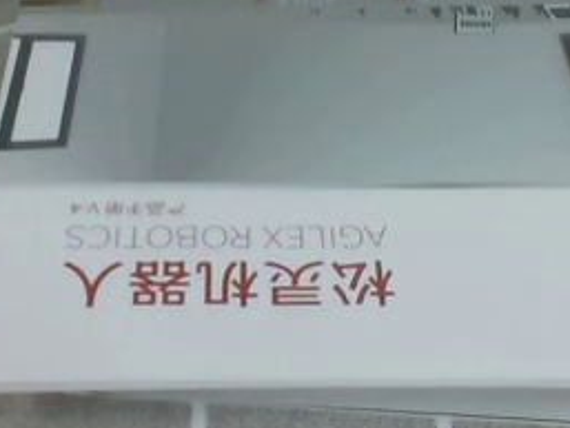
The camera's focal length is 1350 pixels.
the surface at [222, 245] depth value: 10.8 inches
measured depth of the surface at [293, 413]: 10.5 inches
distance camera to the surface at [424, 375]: 9.9 inches
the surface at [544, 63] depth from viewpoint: 12.3 inches
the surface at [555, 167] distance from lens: 11.3 inches
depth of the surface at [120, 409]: 10.5 inches
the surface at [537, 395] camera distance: 10.2 inches
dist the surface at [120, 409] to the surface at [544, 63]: 5.0 inches
